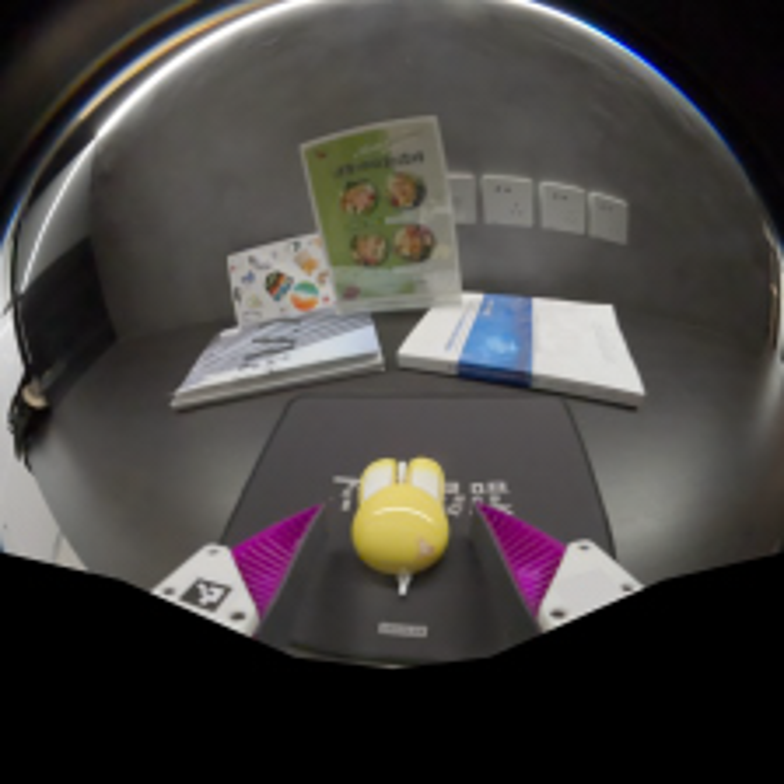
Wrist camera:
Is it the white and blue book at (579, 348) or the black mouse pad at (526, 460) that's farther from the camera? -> The white and blue book.
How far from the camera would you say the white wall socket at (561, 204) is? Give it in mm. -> 393 mm.
